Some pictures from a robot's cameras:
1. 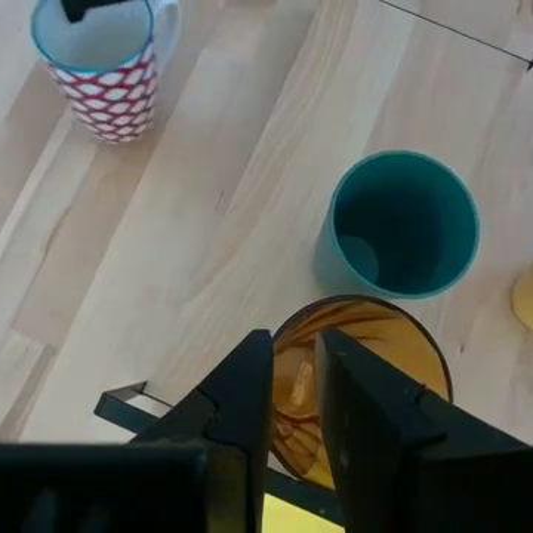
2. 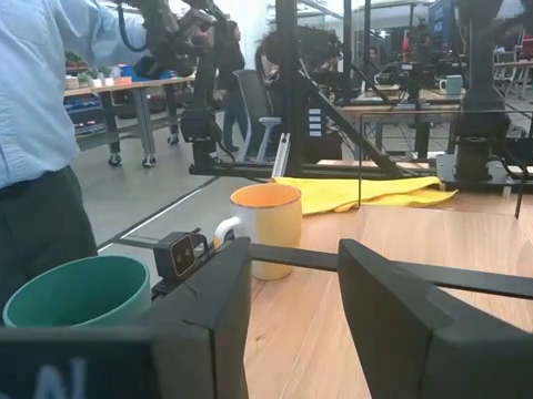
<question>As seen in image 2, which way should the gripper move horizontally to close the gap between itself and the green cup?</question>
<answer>left</answer>
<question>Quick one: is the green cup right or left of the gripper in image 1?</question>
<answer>right</answer>
